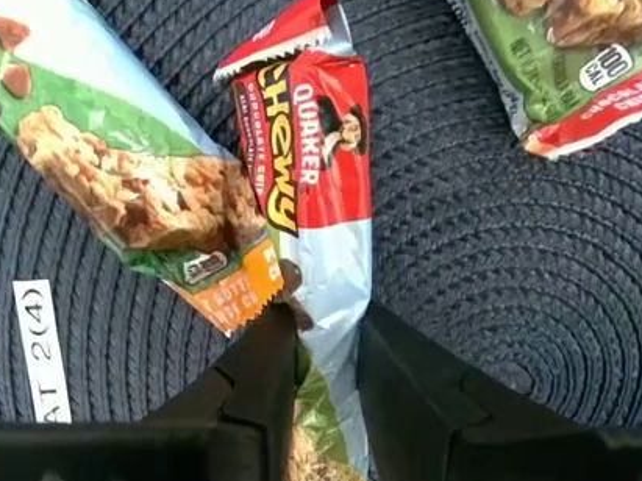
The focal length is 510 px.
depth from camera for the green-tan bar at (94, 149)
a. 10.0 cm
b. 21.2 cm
a
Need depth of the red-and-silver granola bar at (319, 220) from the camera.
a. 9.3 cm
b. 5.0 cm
a
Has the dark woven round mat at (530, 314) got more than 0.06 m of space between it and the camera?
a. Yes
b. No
a
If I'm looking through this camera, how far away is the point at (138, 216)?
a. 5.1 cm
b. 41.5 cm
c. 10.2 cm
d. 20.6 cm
c
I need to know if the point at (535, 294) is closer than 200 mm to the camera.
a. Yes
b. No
a
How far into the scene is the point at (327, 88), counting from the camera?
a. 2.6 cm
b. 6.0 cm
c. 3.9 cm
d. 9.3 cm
d
